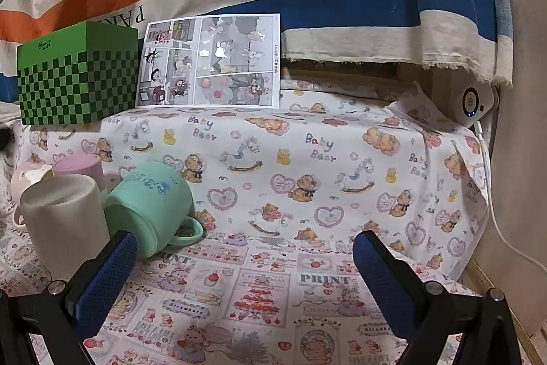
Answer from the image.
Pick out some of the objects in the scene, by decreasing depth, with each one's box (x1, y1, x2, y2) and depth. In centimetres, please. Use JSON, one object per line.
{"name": "comic print sheet", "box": [136, 14, 280, 108], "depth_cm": 37.2}
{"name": "green checkered box", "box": [17, 21, 138, 125], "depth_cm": 26.2}
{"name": "pink mug", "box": [52, 153, 105, 191], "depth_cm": 24.8}
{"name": "mint green mug", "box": [104, 161, 203, 258], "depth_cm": 24.8}
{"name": "white mug", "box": [20, 174, 110, 281], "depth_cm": 15.1}

